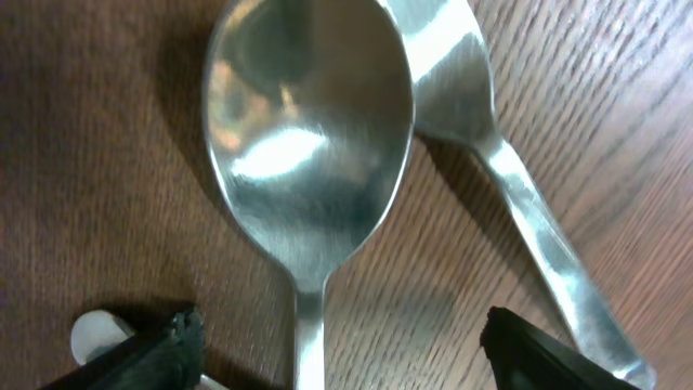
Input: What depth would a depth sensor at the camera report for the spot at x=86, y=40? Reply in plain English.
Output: I'd say 70 millimetres.
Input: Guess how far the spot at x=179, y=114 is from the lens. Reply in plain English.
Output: The depth is 77 millimetres.
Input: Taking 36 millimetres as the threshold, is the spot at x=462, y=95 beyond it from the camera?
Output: yes
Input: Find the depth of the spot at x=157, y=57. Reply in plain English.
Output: Maybe 73 millimetres.
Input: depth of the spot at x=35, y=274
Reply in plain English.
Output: It's roughly 87 millimetres from the lens.
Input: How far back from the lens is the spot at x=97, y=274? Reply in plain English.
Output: Around 88 millimetres.
